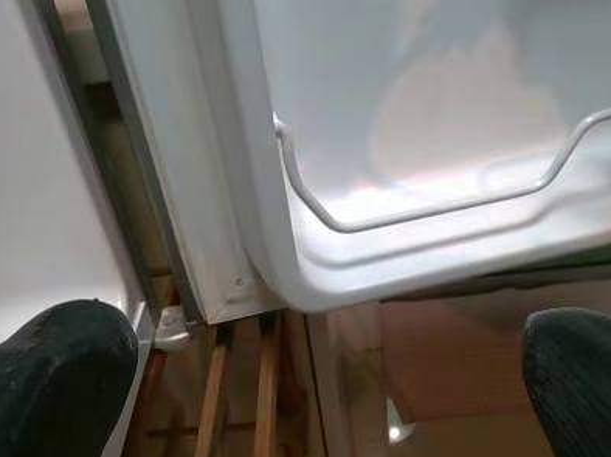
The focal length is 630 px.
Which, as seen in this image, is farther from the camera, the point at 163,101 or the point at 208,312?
the point at 208,312

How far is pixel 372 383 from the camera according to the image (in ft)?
3.56

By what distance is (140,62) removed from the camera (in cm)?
26.0

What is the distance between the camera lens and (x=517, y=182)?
0.963ft

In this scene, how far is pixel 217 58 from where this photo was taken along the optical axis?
0.808 feet

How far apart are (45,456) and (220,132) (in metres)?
0.21

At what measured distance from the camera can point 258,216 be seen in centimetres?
26.5

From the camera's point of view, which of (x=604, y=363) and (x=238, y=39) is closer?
(x=604, y=363)

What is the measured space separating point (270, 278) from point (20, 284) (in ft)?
0.45

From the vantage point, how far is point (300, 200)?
0.28 m

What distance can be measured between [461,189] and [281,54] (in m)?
0.10

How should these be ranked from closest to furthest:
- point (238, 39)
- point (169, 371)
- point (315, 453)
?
1. point (238, 39)
2. point (169, 371)
3. point (315, 453)

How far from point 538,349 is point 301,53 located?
0.665ft

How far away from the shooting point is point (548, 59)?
30.0 centimetres

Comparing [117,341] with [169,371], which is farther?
[169,371]

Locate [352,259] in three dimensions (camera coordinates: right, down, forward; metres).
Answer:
(0.020, 0.013, 0.269)

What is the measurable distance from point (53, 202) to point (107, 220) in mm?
27

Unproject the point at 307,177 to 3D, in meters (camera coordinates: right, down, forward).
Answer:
(0.001, -0.023, 0.292)

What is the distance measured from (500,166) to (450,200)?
0.04 metres

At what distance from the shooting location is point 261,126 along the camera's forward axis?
240 millimetres

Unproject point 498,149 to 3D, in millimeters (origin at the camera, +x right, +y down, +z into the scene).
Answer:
(92, -37, 311)

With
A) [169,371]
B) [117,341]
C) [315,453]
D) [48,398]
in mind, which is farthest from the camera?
[315,453]

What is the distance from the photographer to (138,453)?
28.4 cm
